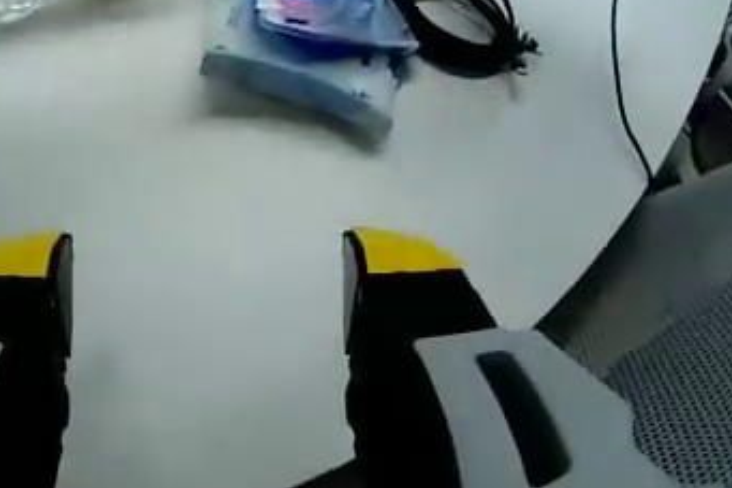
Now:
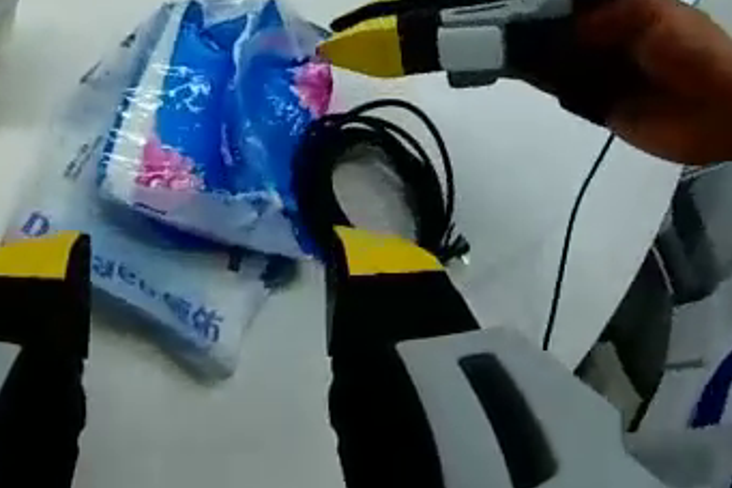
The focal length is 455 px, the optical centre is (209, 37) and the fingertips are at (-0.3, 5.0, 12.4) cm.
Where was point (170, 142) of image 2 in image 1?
out of view
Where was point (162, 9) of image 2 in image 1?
out of view
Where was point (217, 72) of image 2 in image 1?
out of view
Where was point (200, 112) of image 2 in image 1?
out of view
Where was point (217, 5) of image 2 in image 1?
out of view
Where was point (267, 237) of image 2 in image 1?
[385, 32]
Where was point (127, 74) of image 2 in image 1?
out of view
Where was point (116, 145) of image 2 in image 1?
out of view
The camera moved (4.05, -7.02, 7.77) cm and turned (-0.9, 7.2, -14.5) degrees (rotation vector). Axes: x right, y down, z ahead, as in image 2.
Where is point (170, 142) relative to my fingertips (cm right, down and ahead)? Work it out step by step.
In image 1: out of view, so can't triangulate
Depth by eye ≈ 19.6 cm
Right of the camera = (x - centre x) × depth / focal length = (170 - 209) × 19.6 / 455 = -1.7 cm
Down from the camera = (y - centre y) × depth / focal length = (142 - 37) × 19.6 / 455 = 4.5 cm
From the fingertips = (right, down, depth) - fingertips = (-1.7, 4.5, 19.6) - (-0.3, 5.0, 12.4) = (-1.4, -0.5, 7.2) cm
If I closed now, would that point be between the fingertips? no
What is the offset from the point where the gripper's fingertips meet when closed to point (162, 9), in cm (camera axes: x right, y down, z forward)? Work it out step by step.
In image 1: out of view, so can't triangulate
Depth by eye ≈ 25.9 cm
Right of the camera = (x - centre x) × depth / focal length = (162 - 209) × 25.9 / 455 = -2.7 cm
Down from the camera = (y - centre y) × depth / focal length = (9 - 37) × 25.9 / 455 = -1.6 cm
From the fingertips = (right, down, depth) - fingertips = (-2.7, -1.6, 25.9) - (-0.3, 5.0, 12.4) = (-2.4, -6.6, 13.5) cm
If I closed now, would that point be between the fingertips? no
